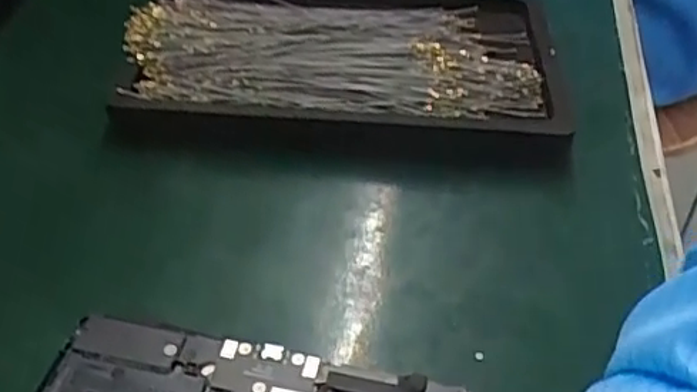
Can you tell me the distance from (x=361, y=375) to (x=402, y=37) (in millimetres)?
258

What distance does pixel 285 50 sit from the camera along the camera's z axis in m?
0.465

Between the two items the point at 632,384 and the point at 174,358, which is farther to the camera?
the point at 174,358

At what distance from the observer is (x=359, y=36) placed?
18.50 inches

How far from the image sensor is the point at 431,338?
13.32 inches

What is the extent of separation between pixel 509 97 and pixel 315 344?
202 millimetres

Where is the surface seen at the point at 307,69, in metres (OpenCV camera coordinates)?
(-0.024, -0.073, 0.455)

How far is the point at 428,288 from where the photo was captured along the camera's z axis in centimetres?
35.7

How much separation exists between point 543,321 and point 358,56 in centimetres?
19.6

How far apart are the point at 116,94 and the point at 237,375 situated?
202 mm

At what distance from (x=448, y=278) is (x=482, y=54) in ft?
0.564

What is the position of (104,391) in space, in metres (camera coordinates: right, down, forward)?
(-0.085, 0.068, 0.277)

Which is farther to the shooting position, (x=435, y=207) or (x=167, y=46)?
(x=167, y=46)

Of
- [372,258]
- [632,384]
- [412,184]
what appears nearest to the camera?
[632,384]

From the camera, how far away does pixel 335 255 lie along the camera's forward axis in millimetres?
373

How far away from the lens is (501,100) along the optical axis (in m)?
0.453

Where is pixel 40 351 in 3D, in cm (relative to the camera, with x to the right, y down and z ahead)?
(-12.6, 6.4, 32.6)

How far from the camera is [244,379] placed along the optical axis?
28.4cm

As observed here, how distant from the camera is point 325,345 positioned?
332 millimetres

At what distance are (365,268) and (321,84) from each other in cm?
12.7

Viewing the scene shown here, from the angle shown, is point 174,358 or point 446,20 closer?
point 174,358

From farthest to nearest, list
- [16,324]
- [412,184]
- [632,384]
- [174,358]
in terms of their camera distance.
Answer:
[412,184] → [16,324] → [174,358] → [632,384]

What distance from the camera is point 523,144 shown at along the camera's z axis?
41.7 centimetres
